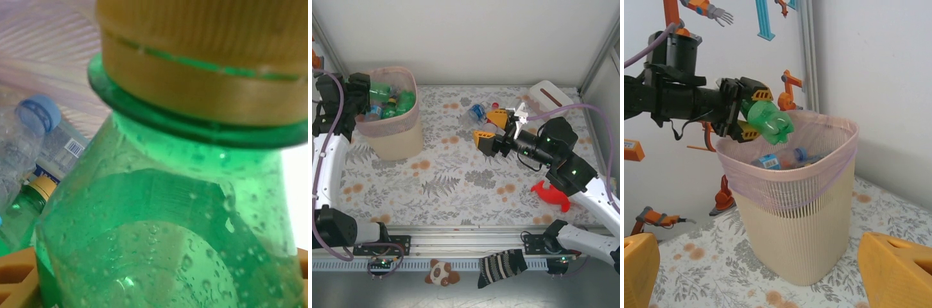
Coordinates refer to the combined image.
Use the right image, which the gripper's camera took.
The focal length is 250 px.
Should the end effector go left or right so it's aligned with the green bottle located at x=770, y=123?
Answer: right
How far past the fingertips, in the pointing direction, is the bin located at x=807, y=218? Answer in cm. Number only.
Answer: 27
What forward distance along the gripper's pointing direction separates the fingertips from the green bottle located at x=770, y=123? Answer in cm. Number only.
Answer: 35
